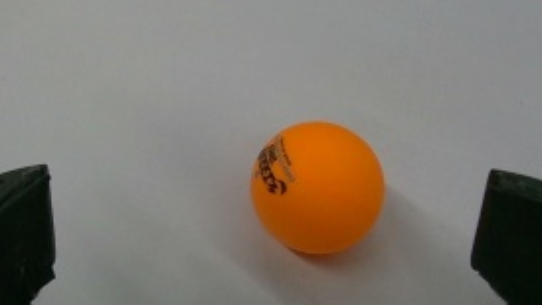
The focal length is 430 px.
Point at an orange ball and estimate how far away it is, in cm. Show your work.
Position in the image: (317, 171)
Opposite edges: (316, 121), (316, 252)
Apparent size = 252 - 121 = 131 px
Actual size: about 3.8 cm
Depth = focal length * actual size / apparent size = 430 * 3.8 / 131 = 12.5 cm
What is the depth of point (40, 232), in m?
0.069
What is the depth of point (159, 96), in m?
0.188
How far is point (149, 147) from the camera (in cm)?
17.1
